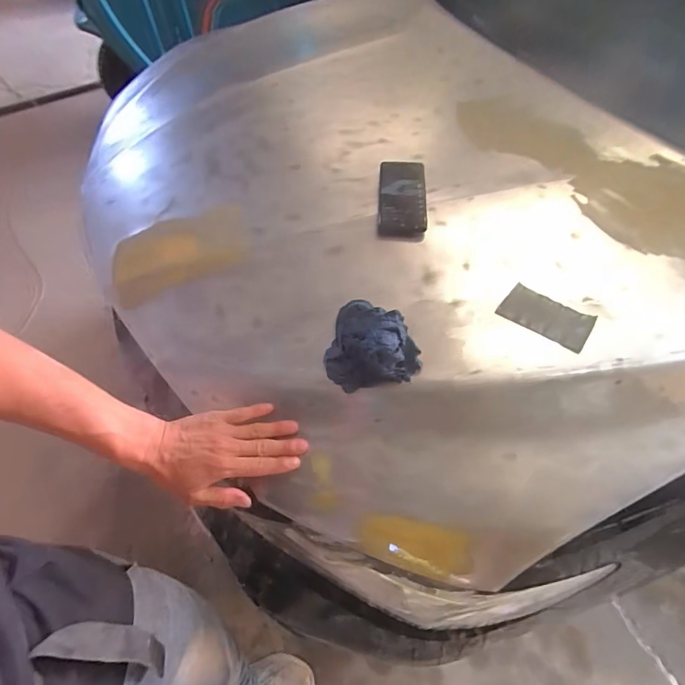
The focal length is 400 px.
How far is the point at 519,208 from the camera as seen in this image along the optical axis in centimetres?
66.6

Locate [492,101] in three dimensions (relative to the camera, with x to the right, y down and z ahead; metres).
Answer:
(0.331, -0.530, 0.883)

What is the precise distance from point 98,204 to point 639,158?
41.82 inches

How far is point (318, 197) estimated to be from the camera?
26.93 inches

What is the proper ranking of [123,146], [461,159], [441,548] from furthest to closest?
[123,146] → [461,159] → [441,548]

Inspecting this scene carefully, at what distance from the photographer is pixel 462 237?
63.6 centimetres

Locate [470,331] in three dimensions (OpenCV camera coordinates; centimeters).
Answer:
(17.5, -1.5, 54.8)

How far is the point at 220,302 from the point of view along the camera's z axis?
0.607m

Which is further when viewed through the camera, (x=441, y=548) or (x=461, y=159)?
(x=461, y=159)

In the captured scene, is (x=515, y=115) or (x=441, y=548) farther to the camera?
(x=515, y=115)

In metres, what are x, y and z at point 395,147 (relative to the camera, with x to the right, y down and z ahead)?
(0.103, -0.374, 0.769)

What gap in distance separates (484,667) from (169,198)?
4.771 ft

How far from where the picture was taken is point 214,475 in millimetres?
470

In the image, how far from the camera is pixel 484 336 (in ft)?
1.778

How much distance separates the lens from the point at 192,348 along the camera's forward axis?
0.585 meters

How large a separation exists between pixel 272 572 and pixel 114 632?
0.389 m

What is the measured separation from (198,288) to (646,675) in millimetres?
1623

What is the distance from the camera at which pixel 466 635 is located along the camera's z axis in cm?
64.0

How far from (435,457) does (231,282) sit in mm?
393

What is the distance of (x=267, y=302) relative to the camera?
60.2cm

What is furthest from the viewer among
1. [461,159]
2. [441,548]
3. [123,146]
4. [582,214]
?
[123,146]

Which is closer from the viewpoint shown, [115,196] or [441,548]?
[441,548]

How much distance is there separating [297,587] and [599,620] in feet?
3.510
